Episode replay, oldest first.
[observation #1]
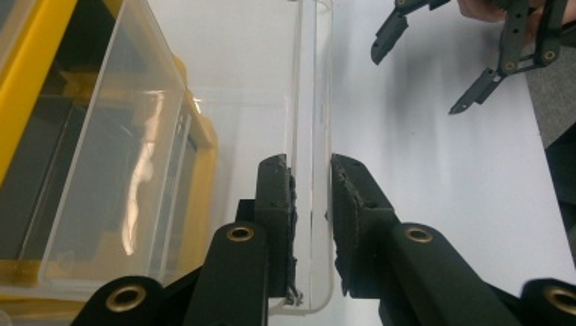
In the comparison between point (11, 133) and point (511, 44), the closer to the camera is point (11, 133).
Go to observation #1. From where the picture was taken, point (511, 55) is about 225 millimetres away.
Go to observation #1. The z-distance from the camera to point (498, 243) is 283 millimetres.
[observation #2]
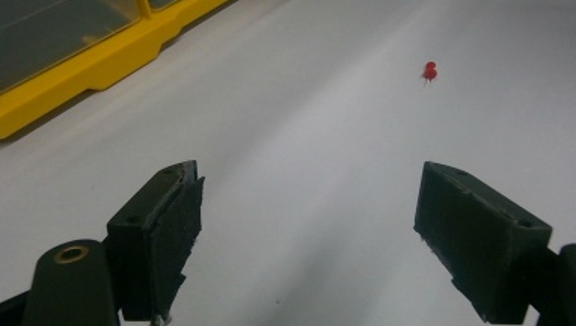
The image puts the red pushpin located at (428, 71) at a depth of 256 millimetres.
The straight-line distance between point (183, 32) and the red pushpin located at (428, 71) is 206 millimetres.
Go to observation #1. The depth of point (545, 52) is 217 millimetres.
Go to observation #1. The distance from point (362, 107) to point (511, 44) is 134 millimetres.
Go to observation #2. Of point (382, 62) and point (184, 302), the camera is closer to point (184, 302).
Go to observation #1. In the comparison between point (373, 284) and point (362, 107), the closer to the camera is point (373, 284).
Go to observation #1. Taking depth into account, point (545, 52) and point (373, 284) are 224 millimetres apart.
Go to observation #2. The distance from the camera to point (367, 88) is 252 millimetres.
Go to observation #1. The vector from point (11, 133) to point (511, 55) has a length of 276 millimetres.
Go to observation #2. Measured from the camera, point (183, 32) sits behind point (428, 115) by 40 millimetres.
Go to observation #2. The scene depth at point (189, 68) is 254 millimetres.
